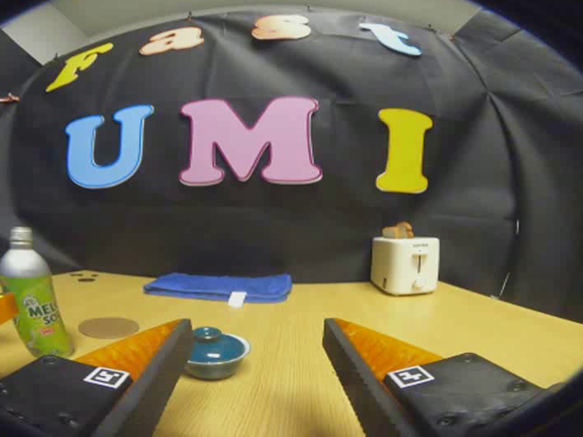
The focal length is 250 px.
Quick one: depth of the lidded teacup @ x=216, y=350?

18.2 centimetres.

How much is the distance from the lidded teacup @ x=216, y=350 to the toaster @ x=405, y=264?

45.3 centimetres.

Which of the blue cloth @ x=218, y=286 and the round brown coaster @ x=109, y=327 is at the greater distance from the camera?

The blue cloth.

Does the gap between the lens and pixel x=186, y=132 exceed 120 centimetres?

Nope.

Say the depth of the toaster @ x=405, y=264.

50.2 centimetres.

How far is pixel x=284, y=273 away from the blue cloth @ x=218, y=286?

22.0 centimetres.

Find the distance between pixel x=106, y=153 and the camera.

53.0 centimetres.

